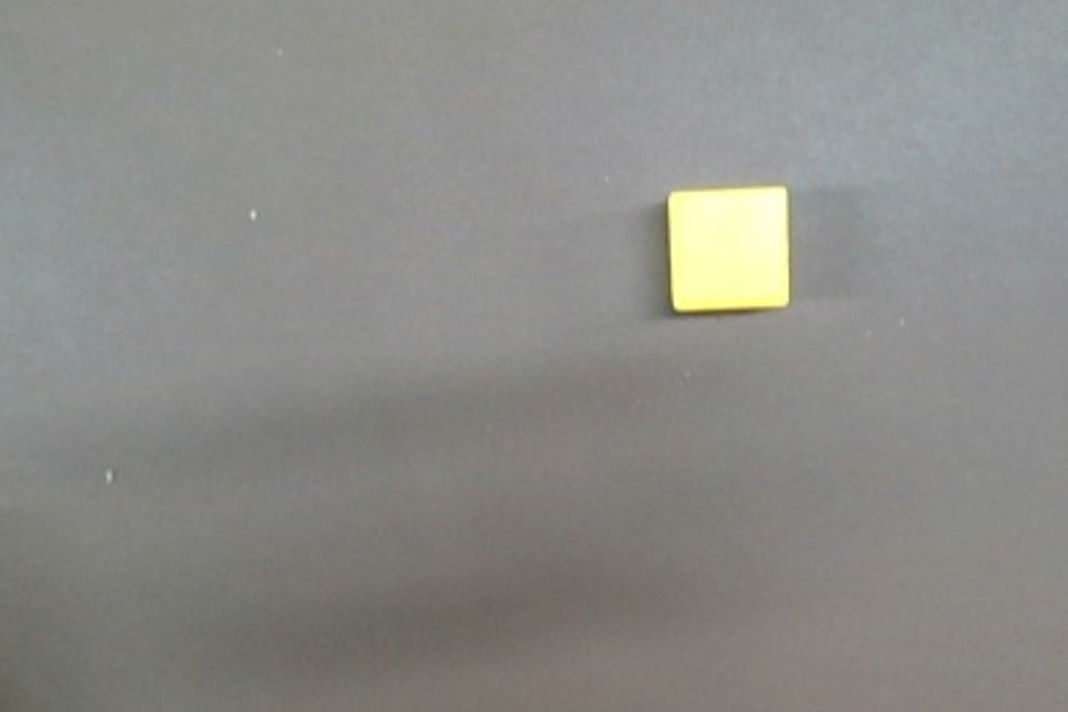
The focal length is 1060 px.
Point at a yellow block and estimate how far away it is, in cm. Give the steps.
Pixel: (729, 234)
Edge pixels: (728, 190), (728, 310)
Size in pixels = 310 - 190 = 120 px
Real size ≈ 5.1 cm
Depth = focal length * real size / size in pixels = 1060 * 5.1 / 120 = 45.0 cm
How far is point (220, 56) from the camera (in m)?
0.486
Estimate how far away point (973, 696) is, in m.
0.548
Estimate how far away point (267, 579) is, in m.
0.548
